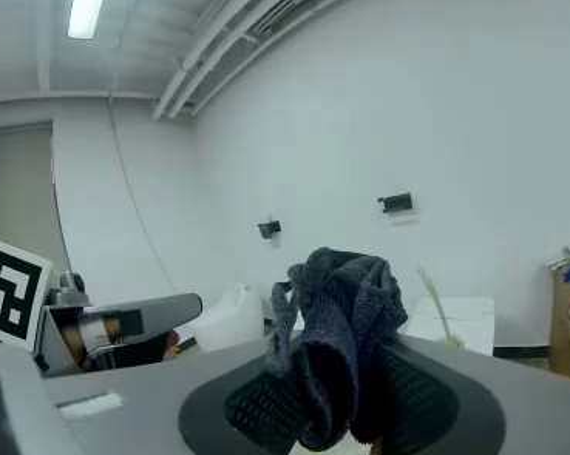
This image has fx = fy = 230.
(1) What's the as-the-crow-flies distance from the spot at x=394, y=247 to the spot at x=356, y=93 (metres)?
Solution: My estimate is 0.990 m.
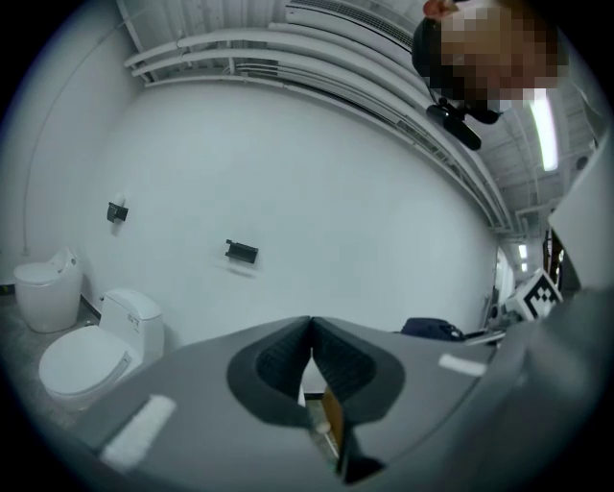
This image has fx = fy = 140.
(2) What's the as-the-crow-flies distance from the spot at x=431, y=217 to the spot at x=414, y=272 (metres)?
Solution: My estimate is 0.593 m.
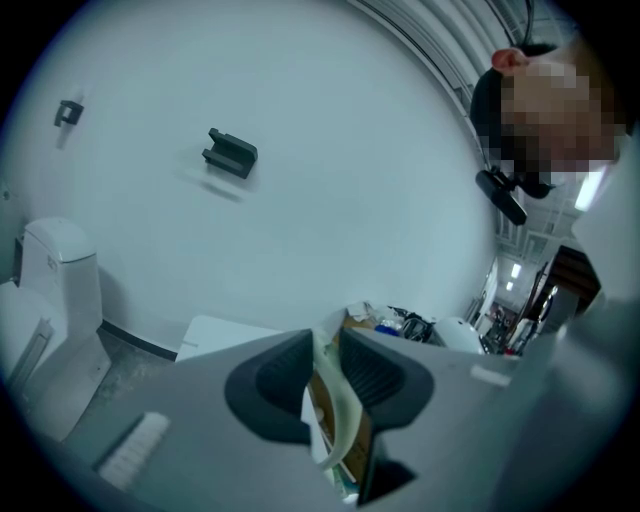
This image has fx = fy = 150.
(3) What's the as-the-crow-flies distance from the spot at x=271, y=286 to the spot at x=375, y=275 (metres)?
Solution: My estimate is 0.551 m.
